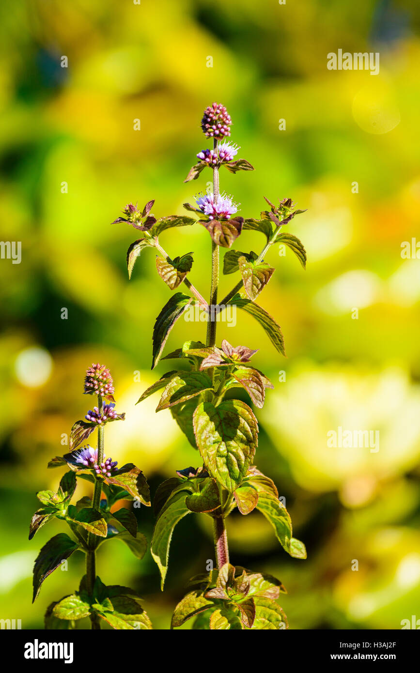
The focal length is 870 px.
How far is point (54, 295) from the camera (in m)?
0.544
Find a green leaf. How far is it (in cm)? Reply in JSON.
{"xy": [167, 530], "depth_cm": 40.8}
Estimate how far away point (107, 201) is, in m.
0.545
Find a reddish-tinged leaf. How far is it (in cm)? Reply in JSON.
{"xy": [226, 440], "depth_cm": 37.8}
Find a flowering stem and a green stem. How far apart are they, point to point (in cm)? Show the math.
Flowering stem: pixel (94, 506), depth ≈ 41.1 cm
Green stem: pixel (212, 341), depth ≈ 40.5 cm
Gap across the image ≈ 9.6 cm
Depth gap = 41.1 − 40.5 = 0.6 cm
Total distance = √(gap across the image² + depth gap²) = √(9.6² + 0.6²) = 9.6 cm
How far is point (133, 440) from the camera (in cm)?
53.0
